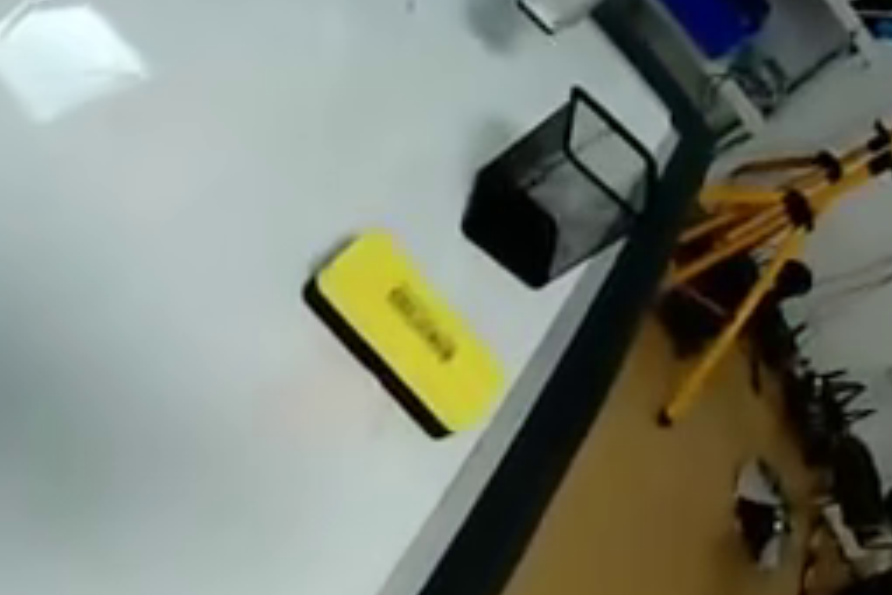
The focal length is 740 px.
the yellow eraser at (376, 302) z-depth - 36.4cm.
